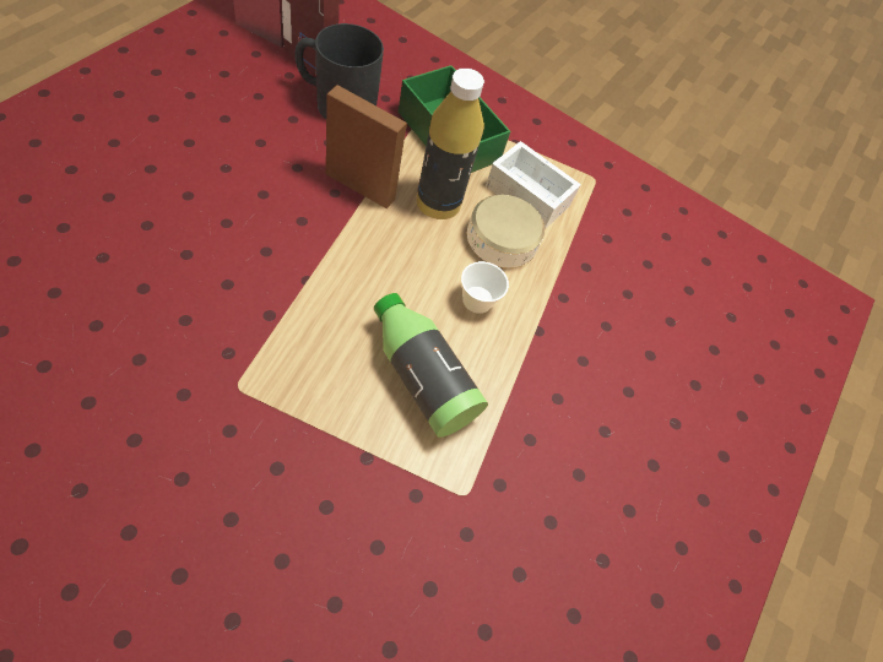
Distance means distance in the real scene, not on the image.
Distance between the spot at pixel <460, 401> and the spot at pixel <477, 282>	17.3 cm
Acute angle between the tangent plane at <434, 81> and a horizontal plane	90 deg
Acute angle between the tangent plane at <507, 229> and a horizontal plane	0 deg
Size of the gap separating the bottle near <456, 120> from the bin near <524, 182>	3.9 cm
